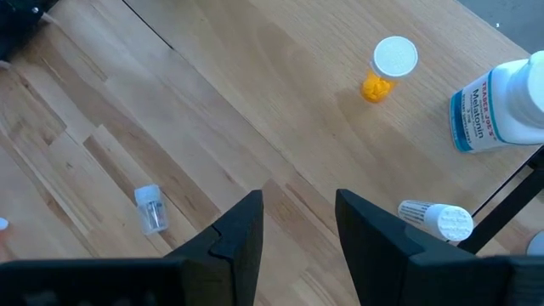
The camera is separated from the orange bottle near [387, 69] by 0.169 m.
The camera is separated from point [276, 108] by 0.239 m.
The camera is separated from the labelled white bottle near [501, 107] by 0.156 m.
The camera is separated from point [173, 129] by 0.406 m.
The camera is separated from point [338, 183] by 0.226 m.
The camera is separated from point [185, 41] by 0.257 m.
